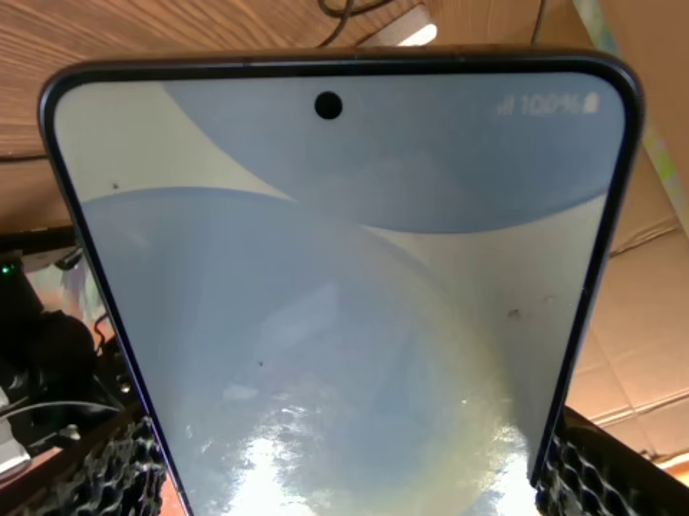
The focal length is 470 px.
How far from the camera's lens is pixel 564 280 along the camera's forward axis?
0.224 feet

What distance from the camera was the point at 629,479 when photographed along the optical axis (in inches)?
2.45

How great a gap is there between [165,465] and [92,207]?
0.054 metres

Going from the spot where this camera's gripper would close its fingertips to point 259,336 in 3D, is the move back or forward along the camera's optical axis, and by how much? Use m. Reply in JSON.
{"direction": "back", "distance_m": 0.020}

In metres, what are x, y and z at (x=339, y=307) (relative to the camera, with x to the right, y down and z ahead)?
(-0.001, 0.008, 0.073)

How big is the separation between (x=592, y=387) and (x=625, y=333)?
4.97 inches

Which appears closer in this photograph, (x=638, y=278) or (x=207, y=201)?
(x=207, y=201)

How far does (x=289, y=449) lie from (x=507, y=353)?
1.76 inches

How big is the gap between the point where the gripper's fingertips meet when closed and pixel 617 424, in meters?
1.012

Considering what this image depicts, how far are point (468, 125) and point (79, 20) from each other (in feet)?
0.921

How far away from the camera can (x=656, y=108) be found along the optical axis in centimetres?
70.9

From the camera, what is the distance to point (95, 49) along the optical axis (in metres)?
0.288

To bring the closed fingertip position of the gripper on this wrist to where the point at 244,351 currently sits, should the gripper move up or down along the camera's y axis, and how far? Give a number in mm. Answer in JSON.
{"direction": "up", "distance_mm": 18}

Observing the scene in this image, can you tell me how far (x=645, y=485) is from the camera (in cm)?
6.0

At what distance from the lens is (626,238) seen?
2.740ft

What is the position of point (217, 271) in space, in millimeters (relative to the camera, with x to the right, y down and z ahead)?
(-19, 2, 70)

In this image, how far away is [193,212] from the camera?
6.6 centimetres

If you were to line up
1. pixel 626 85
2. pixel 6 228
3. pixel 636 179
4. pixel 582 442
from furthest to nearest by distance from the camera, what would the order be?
1. pixel 636 179
2. pixel 6 228
3. pixel 582 442
4. pixel 626 85

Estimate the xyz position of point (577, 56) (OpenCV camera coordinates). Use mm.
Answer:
(28, -24, 55)

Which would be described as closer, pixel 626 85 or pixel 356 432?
pixel 626 85

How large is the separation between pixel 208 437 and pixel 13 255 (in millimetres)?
499

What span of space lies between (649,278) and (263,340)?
37.54 inches

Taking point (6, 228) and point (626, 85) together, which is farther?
point (6, 228)

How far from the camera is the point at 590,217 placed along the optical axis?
0.063m

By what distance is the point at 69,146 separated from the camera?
62 millimetres

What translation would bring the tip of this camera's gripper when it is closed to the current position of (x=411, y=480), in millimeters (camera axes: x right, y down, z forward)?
(11, 10, -3)

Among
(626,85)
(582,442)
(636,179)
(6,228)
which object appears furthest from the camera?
(636,179)
